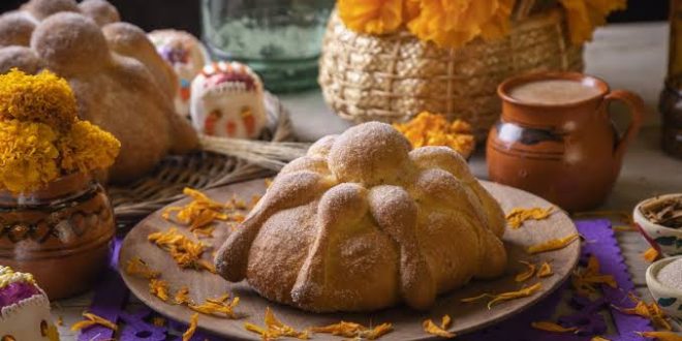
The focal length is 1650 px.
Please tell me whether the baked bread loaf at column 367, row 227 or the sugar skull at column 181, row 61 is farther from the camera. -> The sugar skull.
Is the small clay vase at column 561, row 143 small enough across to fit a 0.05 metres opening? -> No.
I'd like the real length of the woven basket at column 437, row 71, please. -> Roughly 0.188 metres.
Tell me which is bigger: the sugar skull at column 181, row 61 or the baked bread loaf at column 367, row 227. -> The baked bread loaf.
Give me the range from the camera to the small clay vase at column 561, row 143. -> Roughly 1.075 metres.
